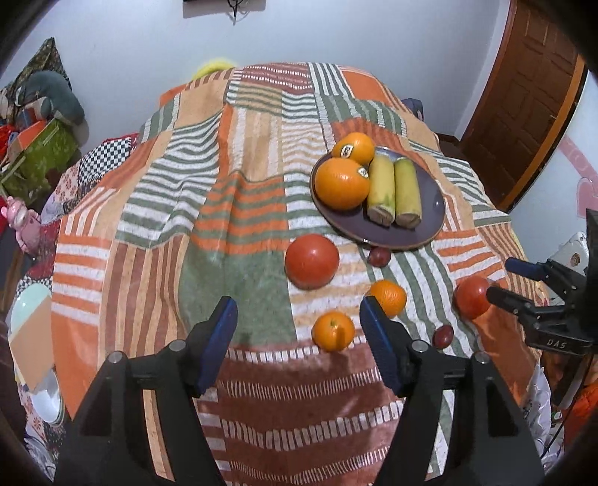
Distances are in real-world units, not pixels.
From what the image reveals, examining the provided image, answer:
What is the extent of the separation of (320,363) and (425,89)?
1910 millimetres

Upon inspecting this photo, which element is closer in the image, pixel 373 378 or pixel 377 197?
pixel 373 378

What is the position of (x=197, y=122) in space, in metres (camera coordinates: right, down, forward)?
(-0.203, -0.234, 0.378)

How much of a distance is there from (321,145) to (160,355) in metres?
0.363

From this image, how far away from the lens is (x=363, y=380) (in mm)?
160

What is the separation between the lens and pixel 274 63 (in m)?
0.492

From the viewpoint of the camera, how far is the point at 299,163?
31.5 cm

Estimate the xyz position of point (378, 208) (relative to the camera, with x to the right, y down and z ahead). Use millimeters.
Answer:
(90, -37, 252)

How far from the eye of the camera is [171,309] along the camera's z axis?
0.184 m

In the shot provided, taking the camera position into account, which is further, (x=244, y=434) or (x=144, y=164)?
(x=144, y=164)

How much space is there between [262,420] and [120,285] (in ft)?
0.643

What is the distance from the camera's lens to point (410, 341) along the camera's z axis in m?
0.078

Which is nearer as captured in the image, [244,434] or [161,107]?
[244,434]

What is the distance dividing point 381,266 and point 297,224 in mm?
103

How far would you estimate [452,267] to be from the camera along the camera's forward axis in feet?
0.778

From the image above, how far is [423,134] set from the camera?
1.579ft

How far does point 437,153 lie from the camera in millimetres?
472

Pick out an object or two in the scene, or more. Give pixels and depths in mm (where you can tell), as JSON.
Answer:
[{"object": "dark plate", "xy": [430, 220], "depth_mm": 267}, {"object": "wooden door", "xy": [523, 93]}, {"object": "blanket", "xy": [232, 209], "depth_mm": 260}]
